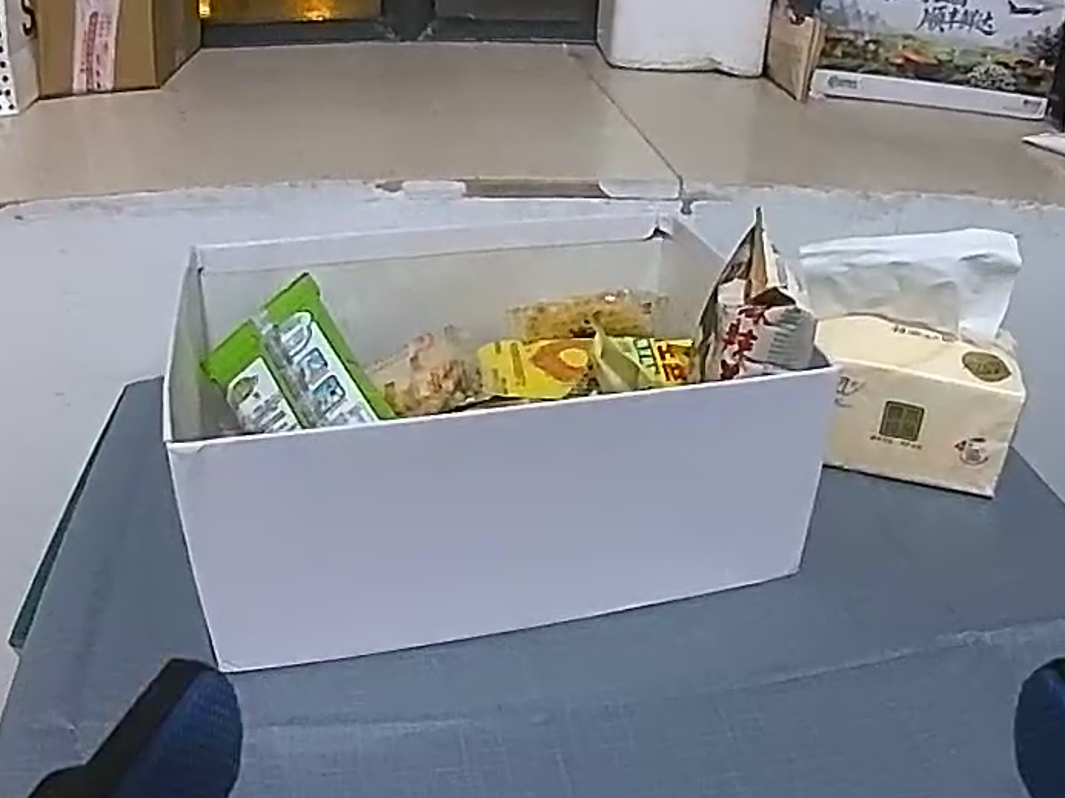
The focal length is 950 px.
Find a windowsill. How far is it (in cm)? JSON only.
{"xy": [484, 114], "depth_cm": 72.8}
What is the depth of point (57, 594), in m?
0.395
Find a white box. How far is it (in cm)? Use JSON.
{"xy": [331, 545], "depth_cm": 35.6}
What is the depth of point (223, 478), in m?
0.324
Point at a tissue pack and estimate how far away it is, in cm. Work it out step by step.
Position in the image: (928, 405)
Edges: (900, 478), (927, 327)
Span in pixels = √((927 − 900)² + (478 − 327)²) = 153 px
True span ≈ 9.0 cm
Distance from the camera = focal length × true span ÷ span in pixels = 950 × 9.0 ÷ 153 = 55.9 cm
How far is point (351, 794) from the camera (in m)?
0.328
